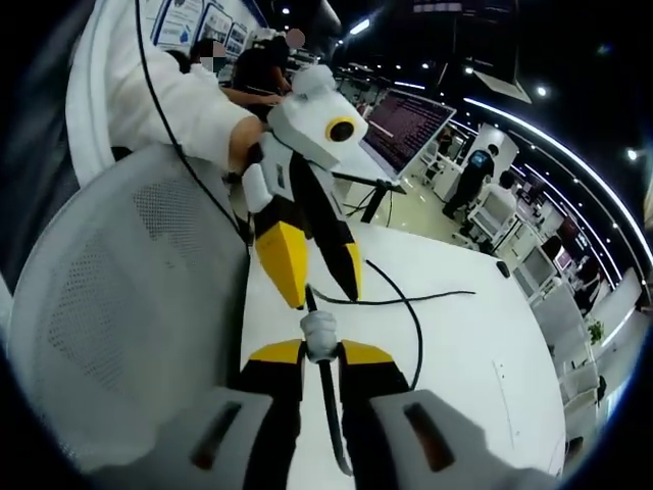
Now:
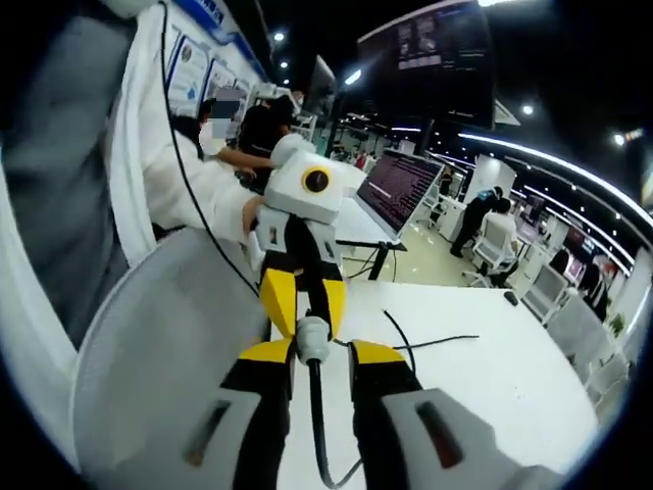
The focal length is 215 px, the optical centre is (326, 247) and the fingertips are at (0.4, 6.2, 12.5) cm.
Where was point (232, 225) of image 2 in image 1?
[215, 145]
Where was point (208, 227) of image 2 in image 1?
[178, 143]
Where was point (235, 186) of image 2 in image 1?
[222, 98]
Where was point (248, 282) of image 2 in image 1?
[224, 209]
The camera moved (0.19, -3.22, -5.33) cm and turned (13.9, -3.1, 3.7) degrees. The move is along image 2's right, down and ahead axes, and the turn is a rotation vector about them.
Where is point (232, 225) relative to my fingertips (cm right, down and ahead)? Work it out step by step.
In image 1: (215, 145)
Lens distortion: too large to triangulate
Depth by eye ≈ 25.8 cm
Right of the camera ≈ -12.2 cm
Down from the camera ≈ -2.9 cm
Offset = (right, down, depth) - fingertips = (-12.2, -2.9, 25.8) - (0.4, 6.2, 12.5) = (-12.6, -9.1, 13.3) cm
Would the fingertips close on that exact spot? no
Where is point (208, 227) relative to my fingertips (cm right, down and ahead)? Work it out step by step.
In image 1: (178, 143)
Lens distortion: too large to triangulate
Depth by eye ≈ 25.0 cm
Right of the camera ≈ -15.4 cm
Down from the camera ≈ -2.6 cm
Offset = (right, down, depth) - fingertips = (-15.4, -2.6, 25.0) - (0.4, 6.2, 12.5) = (-15.8, -8.8, 12.5) cm
Would the fingertips close on that exact spot? no
